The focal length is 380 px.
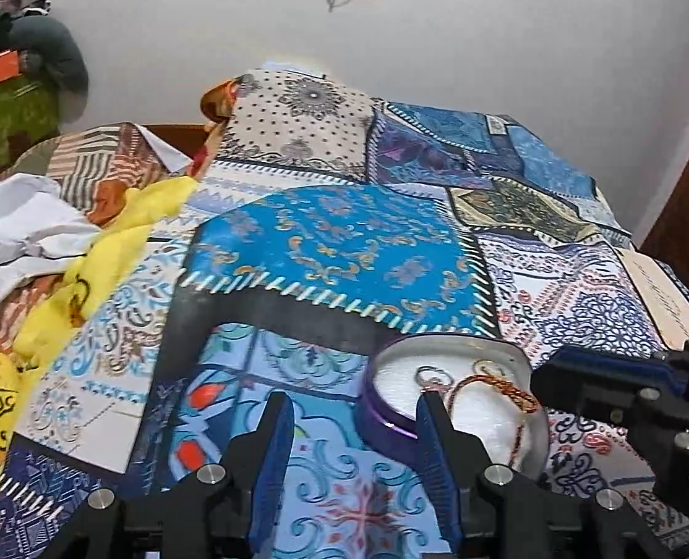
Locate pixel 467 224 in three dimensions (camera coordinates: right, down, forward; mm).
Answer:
(132, -61, 392)

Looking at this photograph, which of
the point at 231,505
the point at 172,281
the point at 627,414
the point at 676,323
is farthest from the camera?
the point at 676,323

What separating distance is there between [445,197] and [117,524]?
0.47 m

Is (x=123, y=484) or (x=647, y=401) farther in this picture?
(x=123, y=484)

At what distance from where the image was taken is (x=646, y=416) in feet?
0.25

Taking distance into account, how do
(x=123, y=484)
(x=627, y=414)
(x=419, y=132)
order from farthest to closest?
(x=419, y=132), (x=123, y=484), (x=627, y=414)

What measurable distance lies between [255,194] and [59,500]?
1.327ft

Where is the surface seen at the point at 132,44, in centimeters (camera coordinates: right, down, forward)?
(-80.7, -91.3, 107.8)

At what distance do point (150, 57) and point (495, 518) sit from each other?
5.250 ft

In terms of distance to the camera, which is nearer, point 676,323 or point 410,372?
point 410,372

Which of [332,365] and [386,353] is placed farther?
[332,365]

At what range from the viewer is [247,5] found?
1.07m

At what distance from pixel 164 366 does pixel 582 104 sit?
6.126 feet

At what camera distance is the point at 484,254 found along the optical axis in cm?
31.8

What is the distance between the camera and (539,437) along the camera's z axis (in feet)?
0.52

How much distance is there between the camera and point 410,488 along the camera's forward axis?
157 mm

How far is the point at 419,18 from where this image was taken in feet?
3.76

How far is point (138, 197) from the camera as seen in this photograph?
0.47m

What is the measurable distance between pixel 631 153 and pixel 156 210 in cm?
214.1

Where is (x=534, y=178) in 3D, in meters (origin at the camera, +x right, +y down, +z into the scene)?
(0.377, -0.209, 0.676)

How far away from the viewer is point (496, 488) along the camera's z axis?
6.8cm

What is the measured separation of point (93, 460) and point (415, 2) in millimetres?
1515

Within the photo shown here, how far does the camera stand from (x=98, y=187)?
67.5 centimetres
